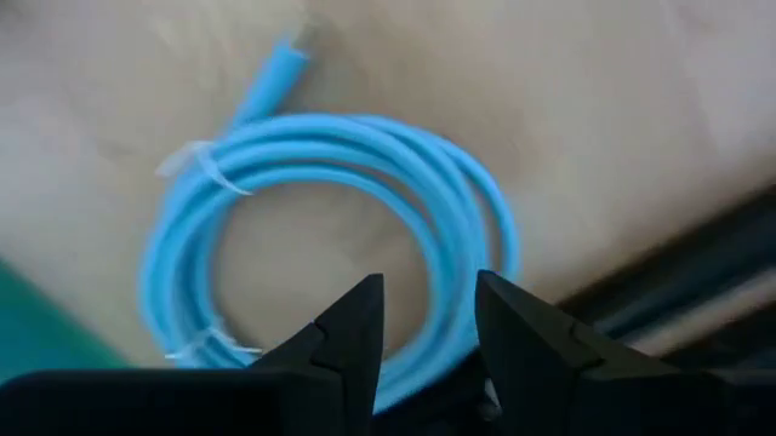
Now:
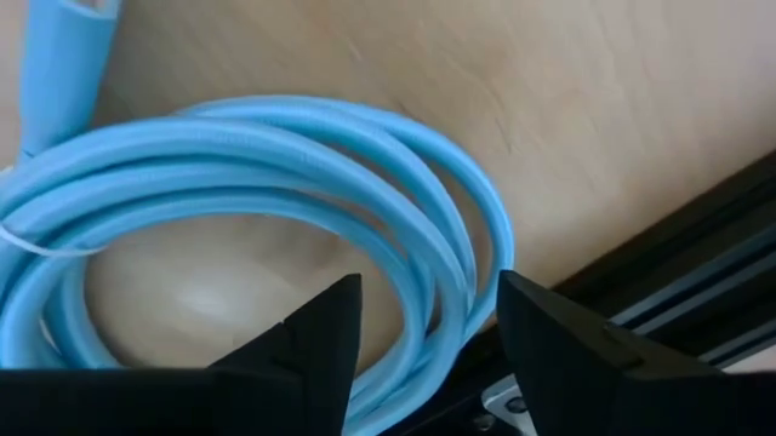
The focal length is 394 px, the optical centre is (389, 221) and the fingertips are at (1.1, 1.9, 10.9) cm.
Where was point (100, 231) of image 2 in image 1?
[253, 181]
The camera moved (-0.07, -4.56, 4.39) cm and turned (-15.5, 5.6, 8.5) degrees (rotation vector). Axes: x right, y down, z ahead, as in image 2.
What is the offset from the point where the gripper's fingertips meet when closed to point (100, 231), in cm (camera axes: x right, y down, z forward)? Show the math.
Same point in image 1: (253, 181)
Lens distortion: small
Without the rotation = (253, 181) rotated by (15.5, -5.6, -8.5) degrees = (185, 90)
Disparity in y = 90 - 231 = -141 px
Pixels from centre = 90 - 221 = -131 px
Depth = (focal length * move down - pixels from centre * move ahead) / disparity = (394 * (-4.56) - (-131) * 4.39) / (-141) = (-1796.64 - (-575.09)) / (-141) = -1221.55 / (-141) = 8.7 cm
Right of the camera = (x - centre x) * depth / focal length = (100 - 389) * 8.7 / 394 = -6.4 cm
Down from the camera = (y - centre y) * depth / focal length = (231 - 221) * 8.7 / 394 = 0.2 cm
Offset = (right, down, depth) - fingertips = (-6.4, 0.2, 8.7) - (1.1, 1.9, 10.9) = (-7.5, -1.7, -2.2) cm
Is that point where the fingertips would close? no
